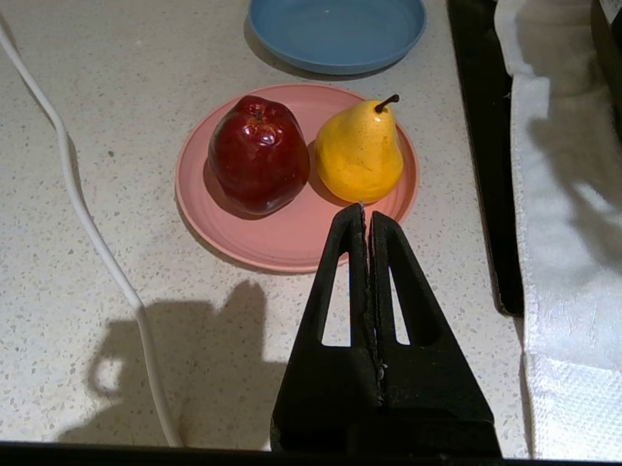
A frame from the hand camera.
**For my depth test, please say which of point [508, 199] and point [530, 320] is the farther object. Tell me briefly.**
Looks like point [508, 199].

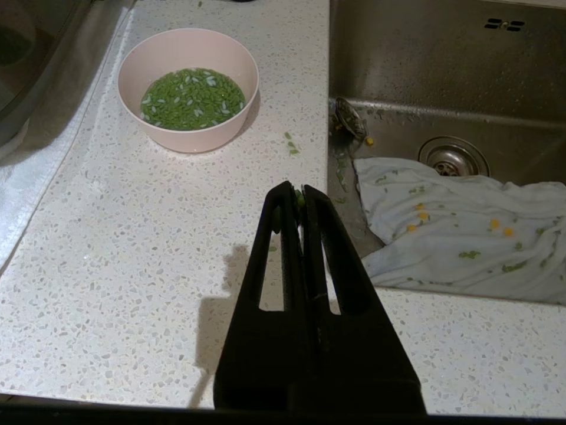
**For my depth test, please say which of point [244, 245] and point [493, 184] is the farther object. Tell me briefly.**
Looks like point [493, 184].

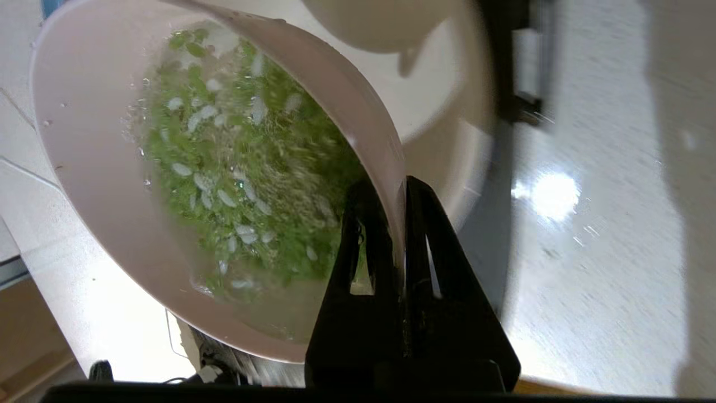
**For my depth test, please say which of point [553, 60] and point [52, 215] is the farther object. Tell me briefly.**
Looks like point [52, 215].

